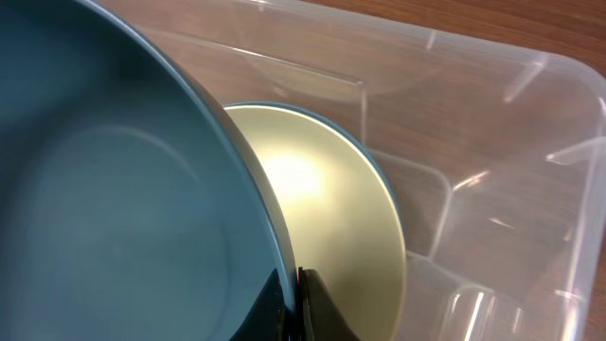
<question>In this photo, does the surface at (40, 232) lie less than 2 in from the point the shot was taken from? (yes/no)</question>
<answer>No</answer>
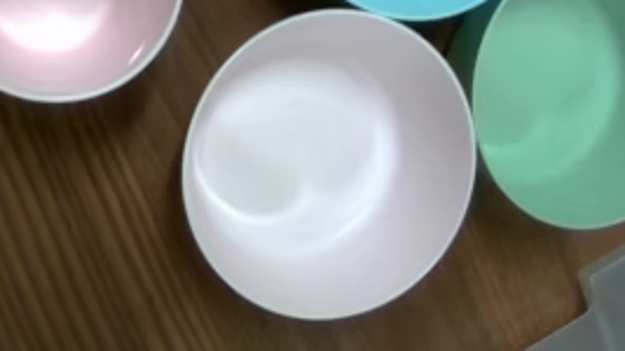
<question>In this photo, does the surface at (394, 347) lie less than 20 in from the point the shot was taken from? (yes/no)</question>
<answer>Yes</answer>
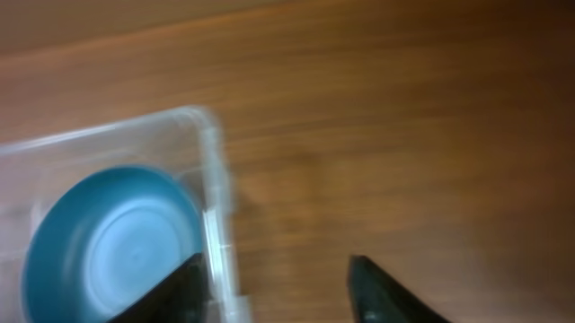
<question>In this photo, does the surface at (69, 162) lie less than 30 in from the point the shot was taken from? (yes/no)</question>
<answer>Yes</answer>
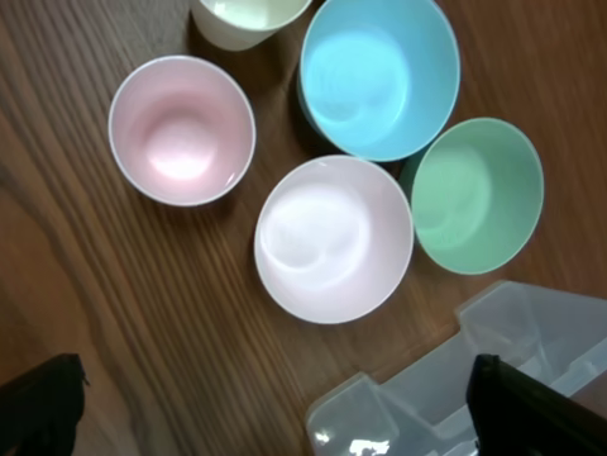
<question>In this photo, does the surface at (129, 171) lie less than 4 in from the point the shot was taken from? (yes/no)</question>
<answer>No</answer>
